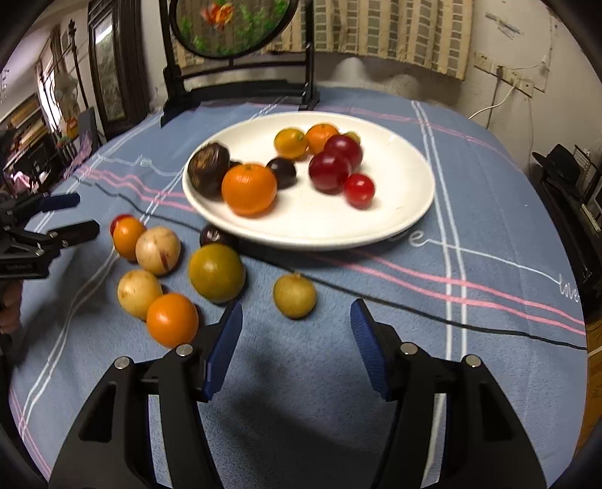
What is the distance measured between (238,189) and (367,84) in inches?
39.14

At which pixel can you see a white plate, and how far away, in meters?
[398, 210], 0.191 meters

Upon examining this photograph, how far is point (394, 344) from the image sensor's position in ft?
0.262

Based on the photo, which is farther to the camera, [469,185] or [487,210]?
[469,185]

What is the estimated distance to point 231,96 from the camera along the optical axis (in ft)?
1.372

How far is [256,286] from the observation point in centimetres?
15.9

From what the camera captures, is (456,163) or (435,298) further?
(456,163)

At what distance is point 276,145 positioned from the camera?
0.784 feet

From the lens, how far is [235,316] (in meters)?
0.107

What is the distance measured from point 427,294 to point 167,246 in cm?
19.7

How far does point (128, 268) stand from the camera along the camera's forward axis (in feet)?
0.566

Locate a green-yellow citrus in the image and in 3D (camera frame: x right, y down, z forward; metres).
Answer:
(216, 272), at (-0.050, 0.017, 0.135)

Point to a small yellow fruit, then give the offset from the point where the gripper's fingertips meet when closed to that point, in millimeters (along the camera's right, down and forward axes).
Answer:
[294, 295], offset (-3, -7, 3)

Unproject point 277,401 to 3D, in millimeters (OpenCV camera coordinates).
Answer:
(-12, 89, 109)

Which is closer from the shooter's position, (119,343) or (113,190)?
(119,343)

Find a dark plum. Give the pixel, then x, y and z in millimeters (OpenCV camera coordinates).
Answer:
[212, 236], at (-64, -6, 164)

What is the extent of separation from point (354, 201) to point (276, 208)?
6.9 centimetres

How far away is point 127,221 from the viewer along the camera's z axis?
0.166m

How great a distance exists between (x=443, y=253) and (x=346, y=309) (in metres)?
0.097

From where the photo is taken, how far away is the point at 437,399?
0.097m

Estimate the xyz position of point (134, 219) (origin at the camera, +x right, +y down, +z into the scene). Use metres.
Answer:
(-0.148, -0.023, 0.170)
